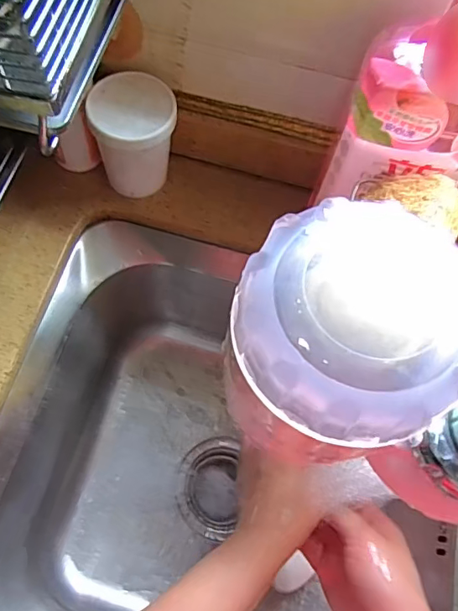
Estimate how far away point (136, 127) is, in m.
0.401
